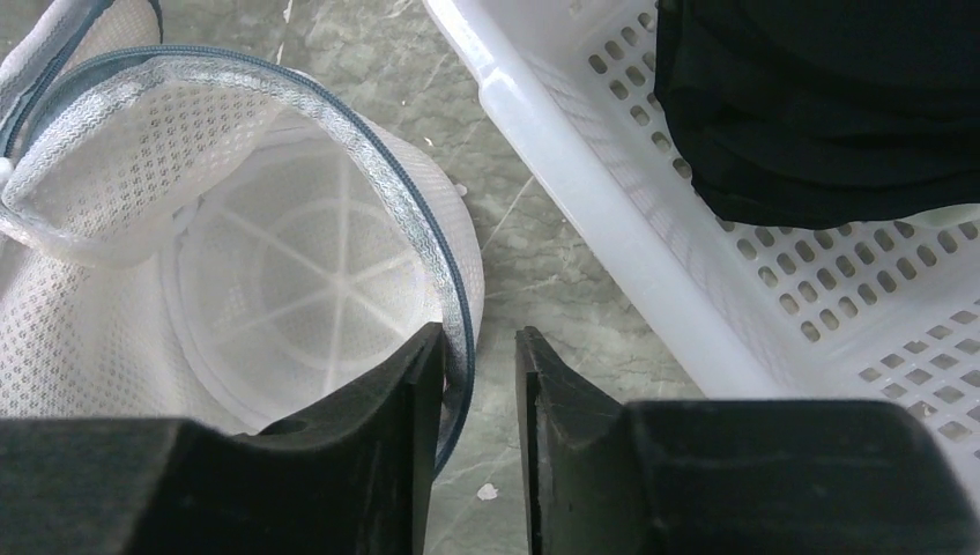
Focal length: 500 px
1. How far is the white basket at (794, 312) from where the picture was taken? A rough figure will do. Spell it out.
Twenty-three centimetres
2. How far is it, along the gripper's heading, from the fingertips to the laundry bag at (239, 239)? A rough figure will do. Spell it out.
Six centimetres
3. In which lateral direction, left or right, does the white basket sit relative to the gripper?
Right
